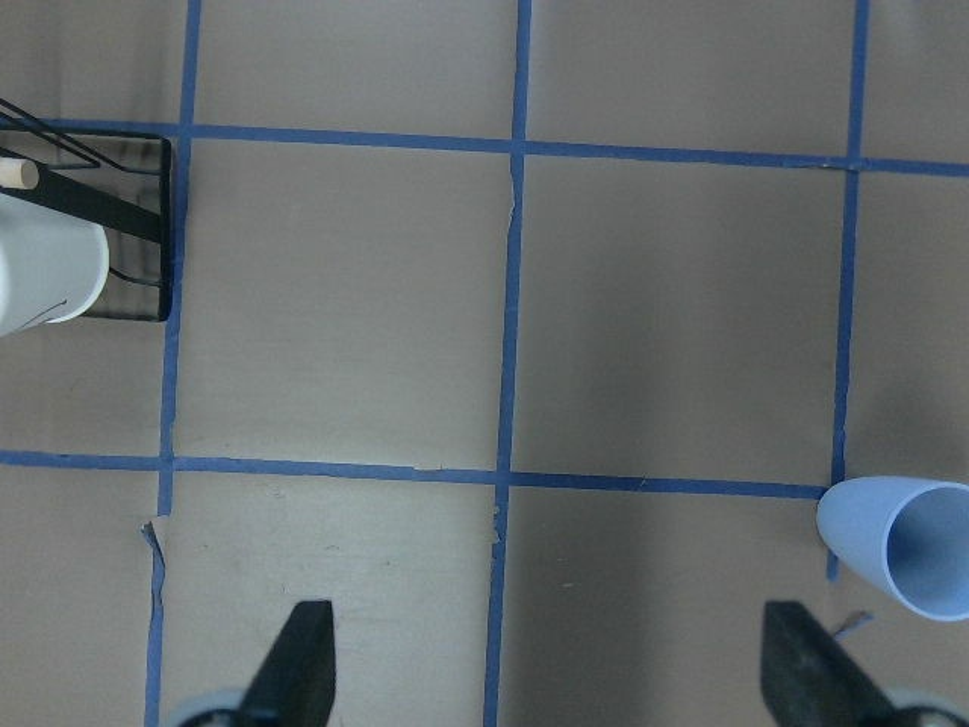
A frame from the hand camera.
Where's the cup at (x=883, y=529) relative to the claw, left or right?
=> Right, I think.
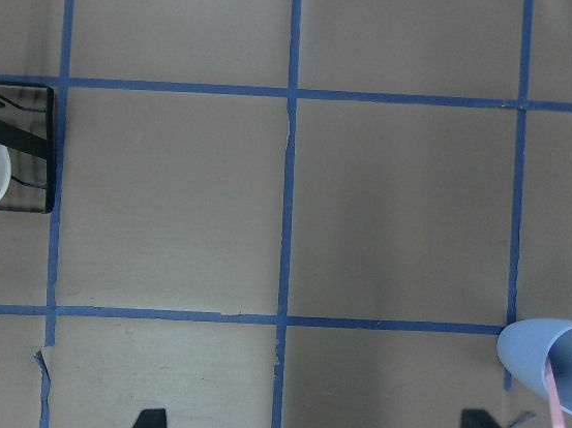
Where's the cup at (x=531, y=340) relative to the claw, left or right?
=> Right, I think.
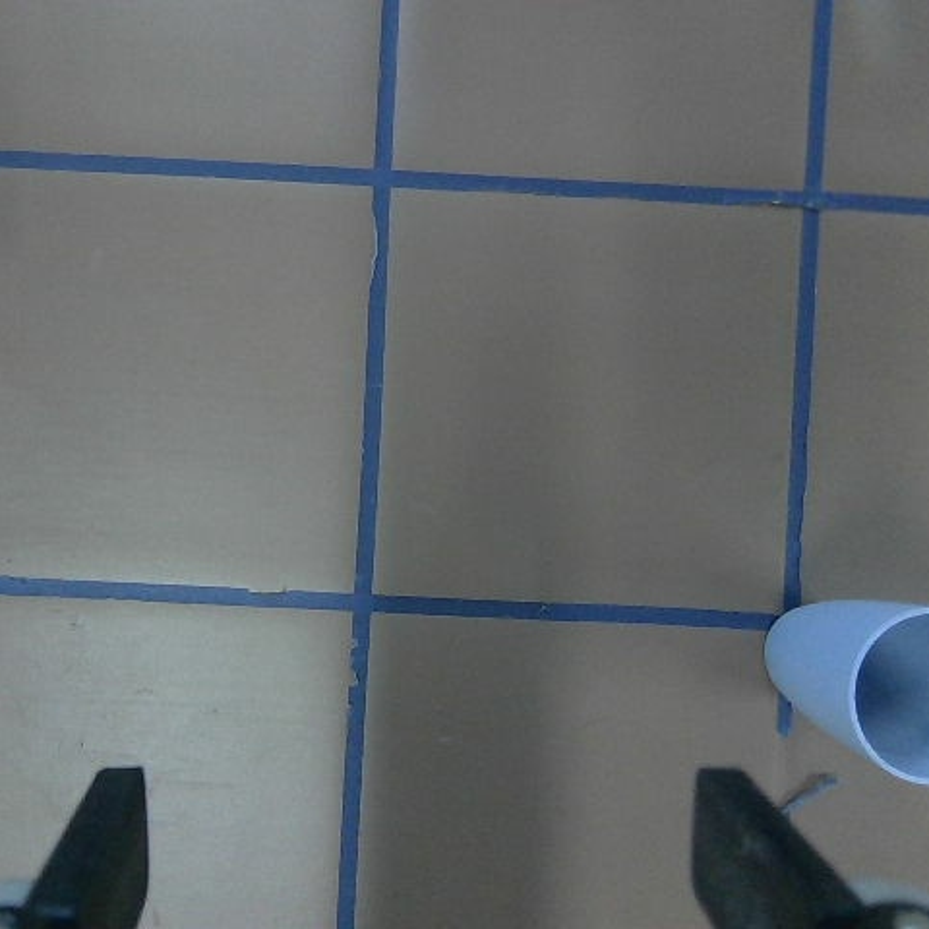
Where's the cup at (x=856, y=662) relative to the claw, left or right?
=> Right, I think.
